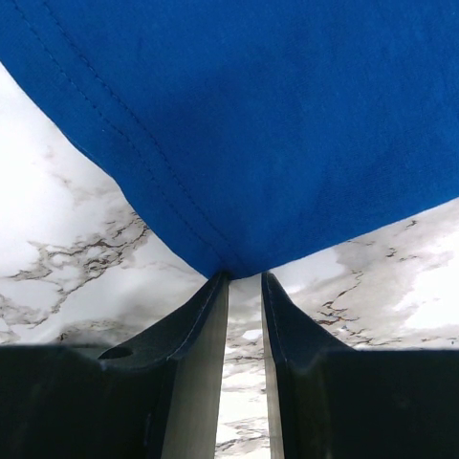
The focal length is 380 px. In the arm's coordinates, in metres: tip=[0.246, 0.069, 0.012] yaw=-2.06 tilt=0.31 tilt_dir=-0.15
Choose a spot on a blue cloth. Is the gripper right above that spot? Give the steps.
Blue cloth: at (312, 124)
Where the gripper would land: (241, 279)
Error right in the picture ≈ 0.023 m
Error up in the picture ≈ 0.062 m
Picture right, in the arm's axes = (cos(yaw), sin(yaw)) = (cos(-2.06), sin(-2.06)) = (-0.470, -0.883)
Picture up, in the arm's axes = (-sin(yaw), cos(yaw)) = (0.883, -0.470)
Move = error right × picture right + error up × picture up = 0.023 × (-0.470, -0.883) + 0.062 × (0.883, -0.470) = (0.044, -0.049) m
New position = tip + move = (0.246, 0.069) + (0.044, -0.049) = (0.290, 0.020) m
Distance to move = √(0.044² + (-0.049)²) = 0.066 m
Lined up (within 0.02 m)? 0.066 ≥ 0.02, so no
